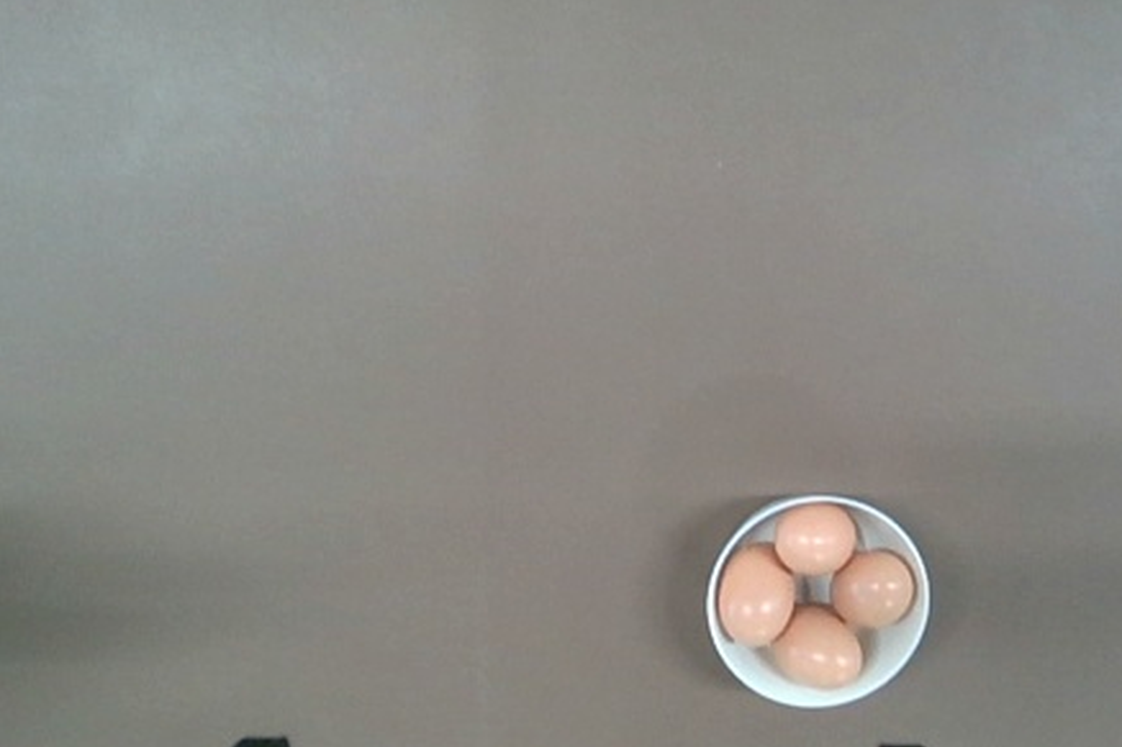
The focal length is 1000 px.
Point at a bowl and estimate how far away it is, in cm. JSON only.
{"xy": [889, 645], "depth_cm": 54.9}
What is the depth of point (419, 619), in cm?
57.6
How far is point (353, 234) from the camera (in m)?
0.536
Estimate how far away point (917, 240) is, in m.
0.542
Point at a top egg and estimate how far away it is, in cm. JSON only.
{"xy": [815, 542], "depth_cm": 51.5}
